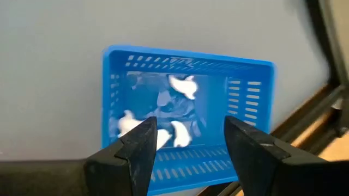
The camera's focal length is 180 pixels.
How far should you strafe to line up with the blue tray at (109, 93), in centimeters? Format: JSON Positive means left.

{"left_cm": 5.5}

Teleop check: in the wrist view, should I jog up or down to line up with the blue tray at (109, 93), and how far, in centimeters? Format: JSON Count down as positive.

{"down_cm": -1.5}

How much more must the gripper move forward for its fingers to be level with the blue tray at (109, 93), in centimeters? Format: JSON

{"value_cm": 1.9}

